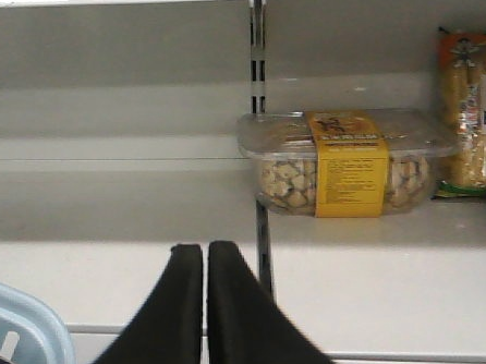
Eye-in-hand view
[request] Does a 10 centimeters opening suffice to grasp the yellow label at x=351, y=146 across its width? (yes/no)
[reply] yes
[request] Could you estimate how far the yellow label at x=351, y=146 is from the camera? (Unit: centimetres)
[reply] 58.5
